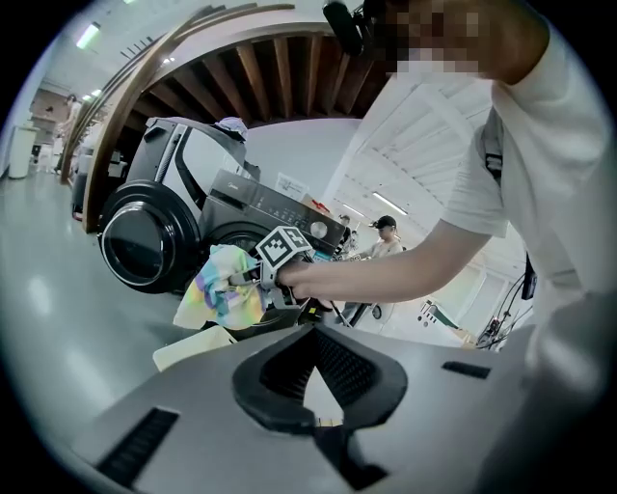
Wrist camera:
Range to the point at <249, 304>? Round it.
Somewhere near 30 cm.
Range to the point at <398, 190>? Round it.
Somewhere near 314 cm.
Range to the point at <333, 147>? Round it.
Somewhere near 181 cm.
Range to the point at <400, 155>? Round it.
Somewhere near 209 cm.
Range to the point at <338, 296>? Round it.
Somewhere near 26 cm.
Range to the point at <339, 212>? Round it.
Somewhere near 513 cm.
